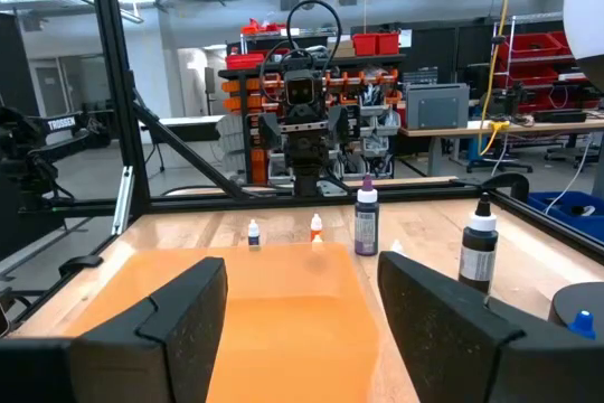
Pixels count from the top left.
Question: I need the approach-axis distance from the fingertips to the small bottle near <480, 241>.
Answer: 10.4 inches

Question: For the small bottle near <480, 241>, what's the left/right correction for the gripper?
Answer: right: 8.8 inches

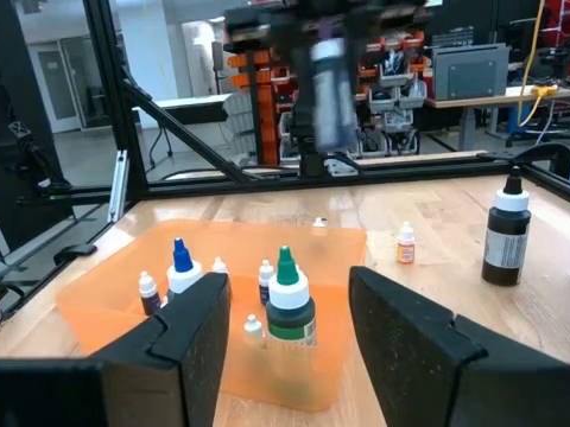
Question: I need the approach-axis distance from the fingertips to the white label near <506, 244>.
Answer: 9.7 inches

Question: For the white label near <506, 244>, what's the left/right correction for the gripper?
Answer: right: 9.4 inches

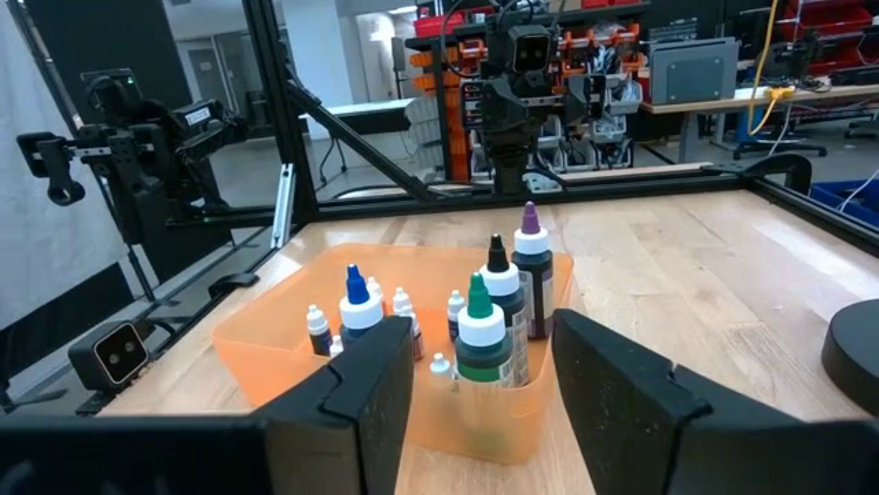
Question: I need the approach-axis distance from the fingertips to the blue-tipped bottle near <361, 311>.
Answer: 6.6 inches

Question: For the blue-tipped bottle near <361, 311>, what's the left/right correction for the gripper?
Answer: left: 2.5 inches

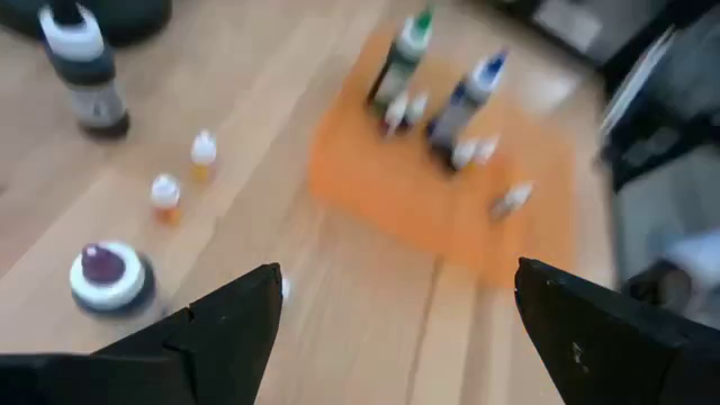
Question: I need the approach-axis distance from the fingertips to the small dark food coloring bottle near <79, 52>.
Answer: 5.0 inches

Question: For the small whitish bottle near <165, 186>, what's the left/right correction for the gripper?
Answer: left: 5.8 inches

